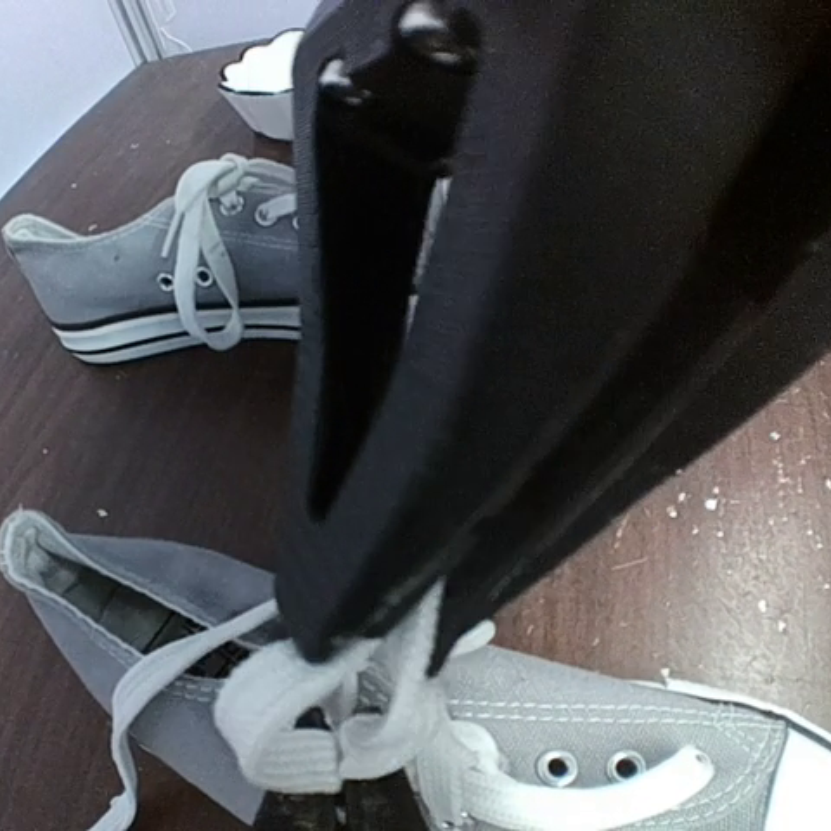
Q1. To get the white scalloped bowl seen at column 264, row 71 straight ahead of the gripper, up or down in its camera view?
A1. Up.

Q2. Going 0.28 metres along the direction the fingers point: short of the white scalloped bowl seen at column 264, row 71 still? Write 1 for yes and 0 for no.
A2. 1

Q3. Side of the white scalloped bowl seen at column 264, row 71 with respect to the end effector: left or right?
A3. Left.

